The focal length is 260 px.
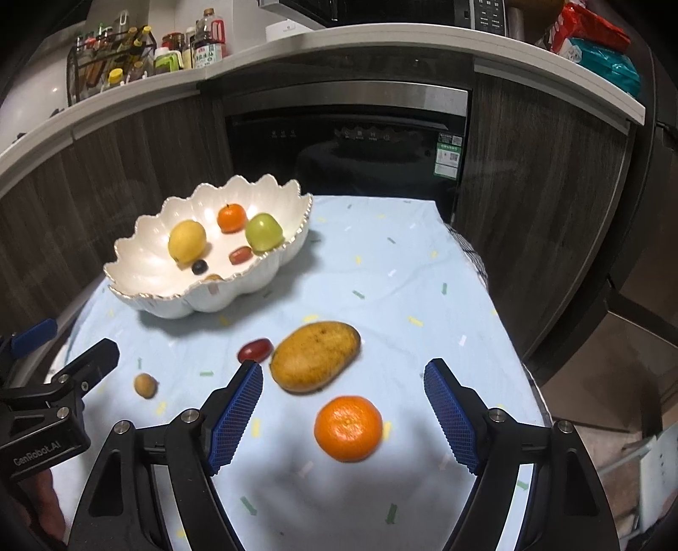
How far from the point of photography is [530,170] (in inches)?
13.06

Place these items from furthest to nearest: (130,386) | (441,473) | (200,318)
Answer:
(200,318) → (130,386) → (441,473)

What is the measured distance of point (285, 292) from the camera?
278 mm

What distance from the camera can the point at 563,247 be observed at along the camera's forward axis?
37.6 cm

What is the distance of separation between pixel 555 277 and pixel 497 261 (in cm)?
14.4

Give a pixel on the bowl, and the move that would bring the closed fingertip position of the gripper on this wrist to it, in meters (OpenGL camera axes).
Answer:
(140, 259), offset (-0.288, 0.083, -0.159)

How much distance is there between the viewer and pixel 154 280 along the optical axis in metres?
0.28

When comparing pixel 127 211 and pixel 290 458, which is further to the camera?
pixel 127 211

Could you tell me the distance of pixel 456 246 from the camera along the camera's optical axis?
31.1 centimetres

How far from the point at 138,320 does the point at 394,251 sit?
0.34m

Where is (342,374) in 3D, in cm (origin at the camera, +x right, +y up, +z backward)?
(0.0, -6.6, -20.4)

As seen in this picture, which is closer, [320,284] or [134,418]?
[134,418]

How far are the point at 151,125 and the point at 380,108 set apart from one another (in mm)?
513

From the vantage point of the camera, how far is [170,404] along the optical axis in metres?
0.18

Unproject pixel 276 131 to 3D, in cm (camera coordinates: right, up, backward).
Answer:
(-15.3, 37.0, -50.8)

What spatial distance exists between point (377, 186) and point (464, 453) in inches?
20.38

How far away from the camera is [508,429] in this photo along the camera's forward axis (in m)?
0.06

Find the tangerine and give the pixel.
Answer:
(348,428)

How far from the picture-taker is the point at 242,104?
0.48 meters
